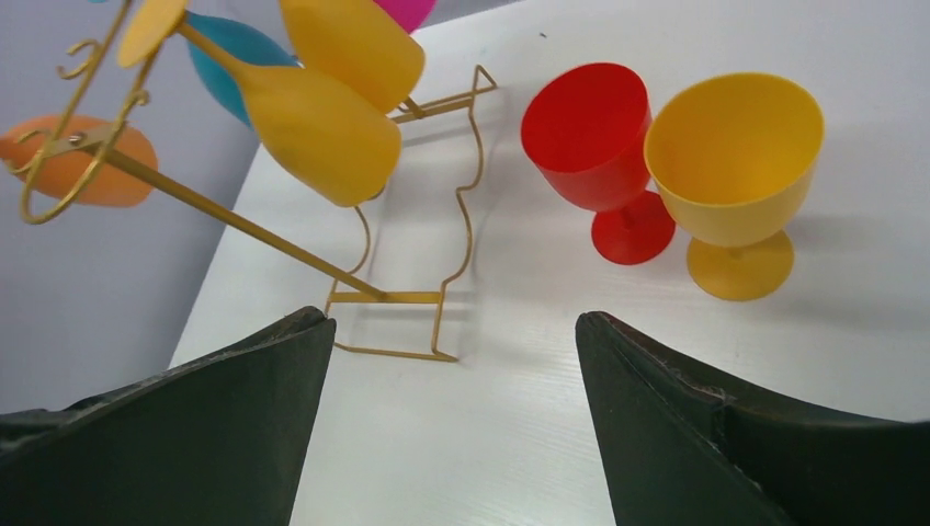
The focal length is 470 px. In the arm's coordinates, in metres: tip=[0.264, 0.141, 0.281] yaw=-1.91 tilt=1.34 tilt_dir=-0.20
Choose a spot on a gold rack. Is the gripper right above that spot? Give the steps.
Gold rack: at (91, 141)
Spot straight below the gripper: (643, 412)
Error right in the picture ≈ -0.208 m
Error up in the picture ≈ 0.122 m
Picture right, in the arm's axes = (cos(yaw), sin(yaw)) = (cos(-1.91), sin(-1.91)) = (-0.333, -0.943)
Picture up, in the arm's axes = (-sin(yaw), cos(yaw)) = (0.943, -0.333)
Move = error right * picture right + error up * picture up = -0.208 * (-0.333, -0.943) + 0.122 * (0.943, -0.333) = (0.184, 0.156) m
Target = tip + move = (0.264, 0.141) + (0.184, 0.156) = (0.448, 0.297) m
Distance to move = sqrt(0.184^2 + 0.156^2) = 0.241 m
Lined up (within 0.02 m)? 0.241 >= 0.02, so no
